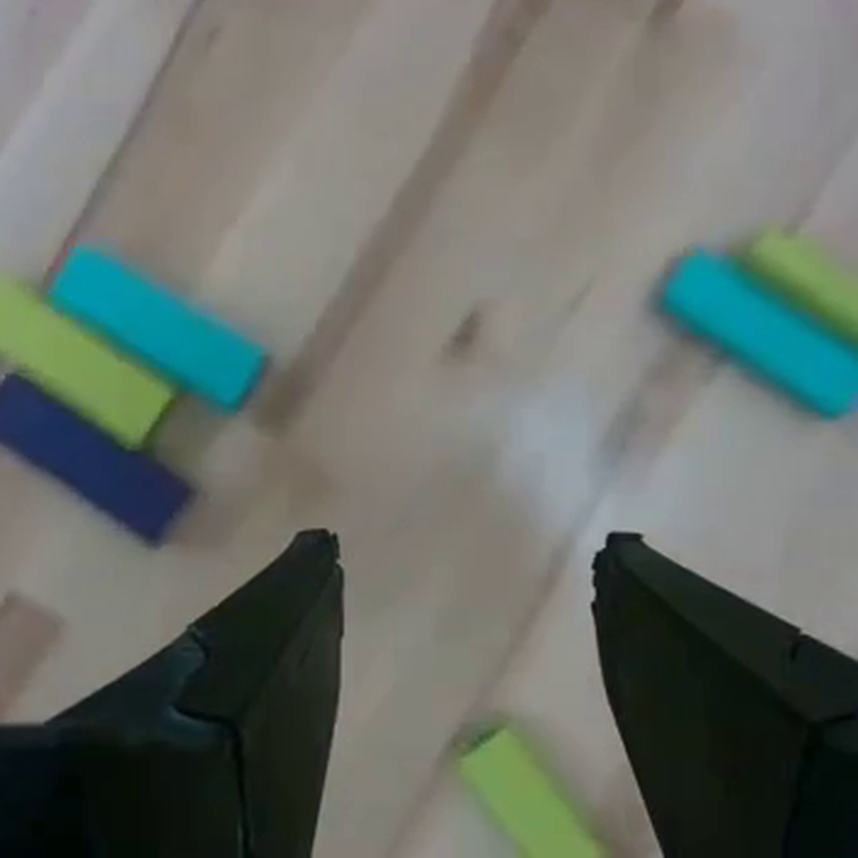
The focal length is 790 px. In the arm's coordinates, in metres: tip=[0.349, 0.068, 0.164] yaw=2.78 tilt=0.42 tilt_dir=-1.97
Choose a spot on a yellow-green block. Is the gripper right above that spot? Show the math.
Yellow-green block: at (110, 389)
Where the gripper would land: (422, 518)
Gap right in the image ≈ -0.108 m
Gap up in the image ≈ 0.046 m
Image right, in the arm's axes = (cos(yaw), sin(yaw)) = (cos(2.78), sin(2.78)) = (-0.935, 0.354)
Image up, in the arm's axes = (-sin(yaw), cos(yaw)) = (-0.354, -0.935)
Move = gap right · image right + gap up · image up = -0.108 · (-0.935, 0.354) + 0.046 · (-0.354, -0.935) = (0.085, -0.081) m
Target = tip + move = (0.349, 0.068) + (0.085, -0.081) = (0.434, -0.013) m
Length of the move = √(0.085² + (-0.081)²) = 0.117 m
Lined up (within 0.02 m)? 0.117 ≥ 0.02, so no
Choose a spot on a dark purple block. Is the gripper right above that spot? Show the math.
Dark purple block: at (115, 473)
Where the gripper would land: (422, 518)
Gap right in the image ≈ -0.107 m
Gap up in the image ≈ 0.016 m
Image right, in the arm's axes = (cos(yaw), sin(yaw)) = (cos(2.78), sin(2.78)) = (-0.935, 0.354)
Image up, in the arm's axes = (-sin(yaw), cos(yaw)) = (-0.354, -0.935)
Move = gap right · image right + gap up · image up = -0.107 · (-0.935, 0.354) + 0.016 · (-0.354, -0.935) = (0.094, -0.053) m
Target = tip + move = (0.349, 0.068) + (0.094, -0.053) = (0.443, 0.015) m
Length of the move = √(0.094² + (-0.053)²) = 0.108 m
Lined up (within 0.02 m)? 0.108 ≥ 0.02, so no
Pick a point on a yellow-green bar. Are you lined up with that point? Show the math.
Yellow-green bar: at (534, 813)
Where the gripper would land: (422, 518)
Gap right in the image ≈ 0.037 m
Gap up in the image ≈ -0.100 m
Image right, in the arm's axes = (cos(yaw), sin(yaw)) = (cos(2.78), sin(2.78)) = (-0.935, 0.354)
Image up, in the arm's axes = (-sin(yaw), cos(yaw)) = (-0.354, -0.935)
Move = gap right · image right + gap up · image up = 0.037 · (-0.935, 0.354) + (-0.100) · (-0.354, -0.935) = (0.001, 0.107) m
Target = tip + move = (0.349, 0.068) + (0.001, 0.107) = (0.350, 0.175) m
Length of the move = √(0.001² + 0.107²) = 0.107 m
Lined up (within 0.02 m)? 0.107 ≥ 0.02, so no
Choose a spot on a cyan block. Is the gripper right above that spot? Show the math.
Cyan block: at (105, 292)
Where the gripper would land: (422, 518)
Gap right in the image ≈ -0.110 m
Gap up in the image ≈ 0.079 m
Image right, in the arm's axes = (cos(yaw), sin(yaw)) = (cos(2.78), sin(2.78)) = (-0.935, 0.354)
Image up, in the arm's axes = (-sin(yaw), cos(yaw)) = (-0.354, -0.935)
Move = gap right · image right + gap up · image up = -0.110 · (-0.935, 0.354) + 0.079 · (-0.354, -0.935) = (0.075, -0.113) m
Target = tip + move = (0.349, 0.068) + (0.075, -0.113) = (0.424, -0.045) m
Length of the move = √(0.075² + (-0.113)²) = 0.136 m
Lined up (within 0.02 m)? 0.136 ≥ 0.02, so no
